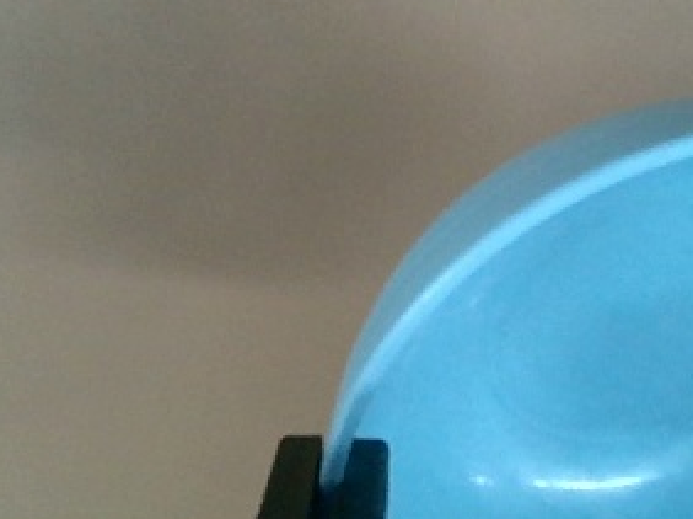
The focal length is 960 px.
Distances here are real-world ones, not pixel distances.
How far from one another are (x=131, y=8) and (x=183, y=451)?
0.210 meters

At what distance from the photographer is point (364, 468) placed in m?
0.152

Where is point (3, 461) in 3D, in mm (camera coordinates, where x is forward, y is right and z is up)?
(469, -162, -94)

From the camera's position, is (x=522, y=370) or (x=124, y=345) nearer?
(x=522, y=370)

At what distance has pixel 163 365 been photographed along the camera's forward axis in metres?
0.434

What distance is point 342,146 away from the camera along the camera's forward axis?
0.374m

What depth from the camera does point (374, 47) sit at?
35.4 cm

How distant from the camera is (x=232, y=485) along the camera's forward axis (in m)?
0.465

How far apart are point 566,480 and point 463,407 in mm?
31

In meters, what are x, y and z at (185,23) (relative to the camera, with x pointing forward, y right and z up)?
(0.355, -0.060, 0.089)

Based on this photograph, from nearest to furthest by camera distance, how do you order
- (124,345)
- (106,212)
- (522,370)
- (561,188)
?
1. (561,188)
2. (522,370)
3. (106,212)
4. (124,345)

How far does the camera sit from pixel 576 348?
197mm

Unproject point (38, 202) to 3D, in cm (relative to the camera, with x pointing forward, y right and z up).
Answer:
(39.8, -12.7, 2.4)

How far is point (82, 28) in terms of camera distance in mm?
359

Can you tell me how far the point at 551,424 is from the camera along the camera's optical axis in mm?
206

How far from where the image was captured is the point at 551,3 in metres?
0.340

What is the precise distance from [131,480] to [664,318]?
33.5cm

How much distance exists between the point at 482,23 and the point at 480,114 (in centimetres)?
3.6

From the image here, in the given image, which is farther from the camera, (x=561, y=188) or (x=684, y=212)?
(x=684, y=212)

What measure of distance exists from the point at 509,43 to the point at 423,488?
0.661ft

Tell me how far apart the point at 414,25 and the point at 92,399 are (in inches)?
8.96

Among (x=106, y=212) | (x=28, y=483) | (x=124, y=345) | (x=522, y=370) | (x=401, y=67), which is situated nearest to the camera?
(x=522, y=370)
